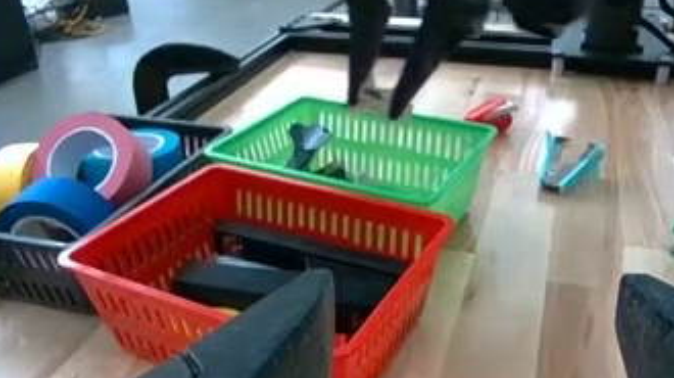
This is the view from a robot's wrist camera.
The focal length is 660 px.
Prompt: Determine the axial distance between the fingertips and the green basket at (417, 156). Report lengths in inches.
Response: about 13.5in

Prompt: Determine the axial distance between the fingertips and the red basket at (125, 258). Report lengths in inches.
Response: about 8.1in

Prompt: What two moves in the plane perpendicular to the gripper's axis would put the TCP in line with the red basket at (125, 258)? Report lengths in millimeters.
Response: left by 159mm, down by 86mm

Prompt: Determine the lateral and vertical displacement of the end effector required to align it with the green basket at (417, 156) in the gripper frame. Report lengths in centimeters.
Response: left by 1.3cm, down by 7.2cm

